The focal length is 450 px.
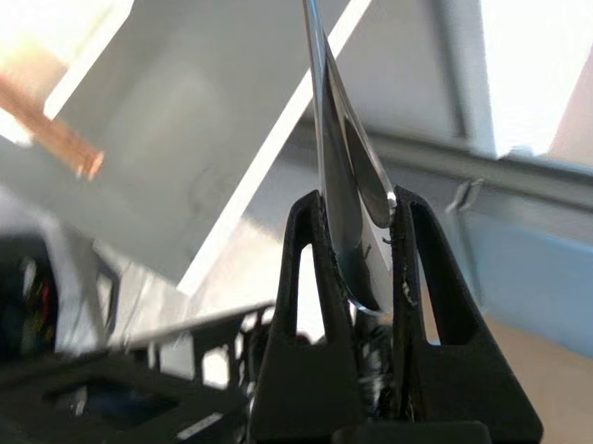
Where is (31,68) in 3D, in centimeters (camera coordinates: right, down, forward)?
(-22.0, -12.8, 38.8)

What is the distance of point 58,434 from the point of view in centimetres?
37.9

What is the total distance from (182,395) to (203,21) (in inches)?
13.14

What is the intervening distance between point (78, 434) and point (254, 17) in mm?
376

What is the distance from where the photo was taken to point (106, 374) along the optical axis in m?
0.490

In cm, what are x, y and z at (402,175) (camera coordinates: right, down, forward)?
(17.1, -7.6, 72.3)

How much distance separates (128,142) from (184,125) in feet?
0.164

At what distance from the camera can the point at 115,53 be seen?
0.416m

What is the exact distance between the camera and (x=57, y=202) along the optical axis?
14.84 inches

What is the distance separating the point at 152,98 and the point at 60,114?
8.8cm

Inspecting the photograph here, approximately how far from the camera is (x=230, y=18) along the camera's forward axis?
15.51 inches

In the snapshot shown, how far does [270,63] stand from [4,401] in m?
0.410

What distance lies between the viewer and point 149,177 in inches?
13.75

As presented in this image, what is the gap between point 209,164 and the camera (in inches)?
13.19

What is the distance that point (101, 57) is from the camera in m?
0.417

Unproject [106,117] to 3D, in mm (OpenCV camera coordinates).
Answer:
(-159, -87, 388)

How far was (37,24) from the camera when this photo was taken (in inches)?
15.00

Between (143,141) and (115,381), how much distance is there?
0.874ft
